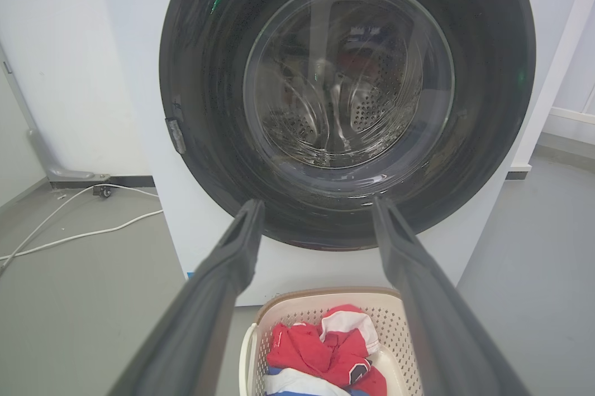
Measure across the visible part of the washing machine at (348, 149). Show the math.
True span ≈ 55.6 cm
Edge pixels: (144, 149), (514, 149)
Span in the image = 514 − 144 = 370 px
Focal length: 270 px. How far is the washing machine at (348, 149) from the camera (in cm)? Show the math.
Distance from the camera = focal length × true span ÷ span in the image = 270 × 55.6 ÷ 370 = 40.6 cm
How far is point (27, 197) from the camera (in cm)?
91.2
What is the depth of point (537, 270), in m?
0.786
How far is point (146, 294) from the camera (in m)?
0.670
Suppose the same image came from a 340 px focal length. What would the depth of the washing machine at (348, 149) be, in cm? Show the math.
Distance from the camera = focal length × true span ÷ span in the image = 340 × 55.6 ÷ 370 = 51.1 cm
